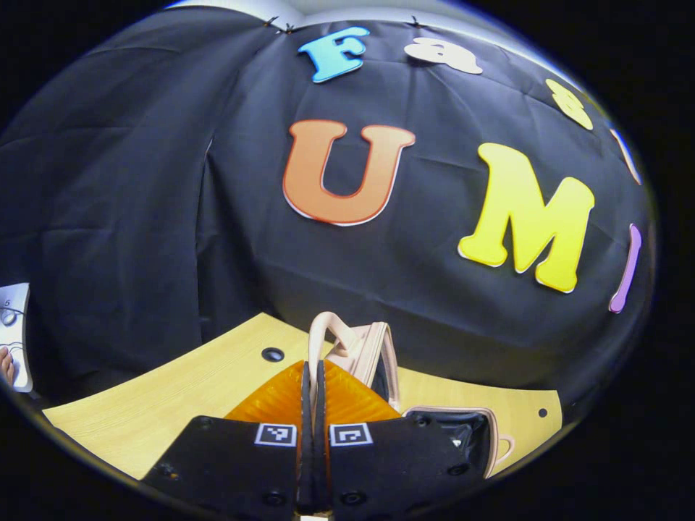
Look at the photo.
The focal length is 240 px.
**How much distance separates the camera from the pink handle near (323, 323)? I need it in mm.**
162 millimetres

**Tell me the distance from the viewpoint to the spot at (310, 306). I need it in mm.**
540 millimetres

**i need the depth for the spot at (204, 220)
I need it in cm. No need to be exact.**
54 centimetres

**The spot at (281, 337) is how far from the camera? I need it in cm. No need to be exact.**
52 centimetres

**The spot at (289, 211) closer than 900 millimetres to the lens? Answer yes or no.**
yes

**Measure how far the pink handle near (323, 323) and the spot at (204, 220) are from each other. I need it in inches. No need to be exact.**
22 inches

